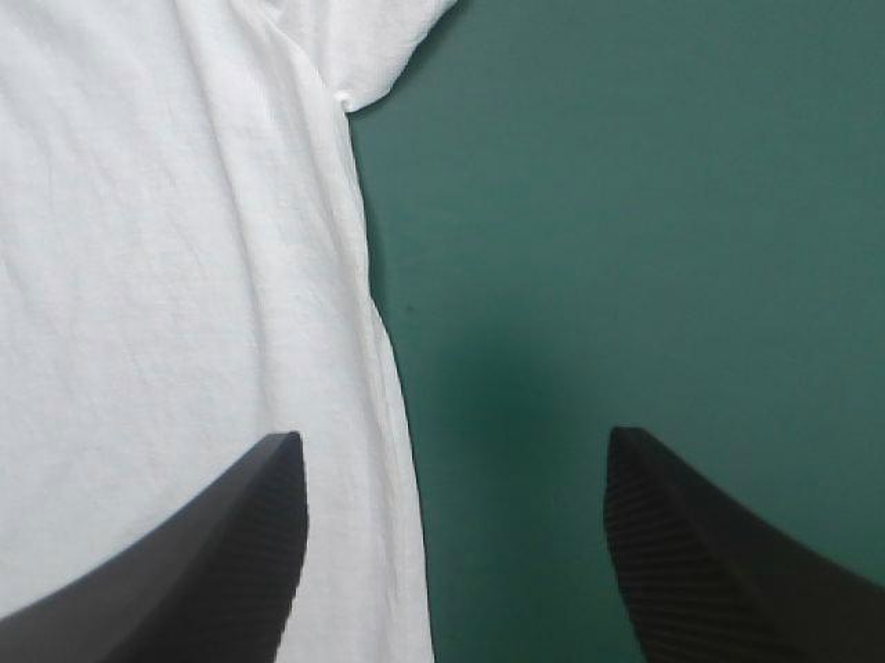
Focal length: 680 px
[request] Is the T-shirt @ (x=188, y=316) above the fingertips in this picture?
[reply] Yes.
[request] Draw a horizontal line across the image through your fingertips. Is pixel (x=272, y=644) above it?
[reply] No.
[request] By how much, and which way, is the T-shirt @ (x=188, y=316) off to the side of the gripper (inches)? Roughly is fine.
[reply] 5 in to the left to line up with the T-shirt @ (x=188, y=316).
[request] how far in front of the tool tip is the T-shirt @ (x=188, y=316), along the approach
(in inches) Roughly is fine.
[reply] Around 7 in forward.
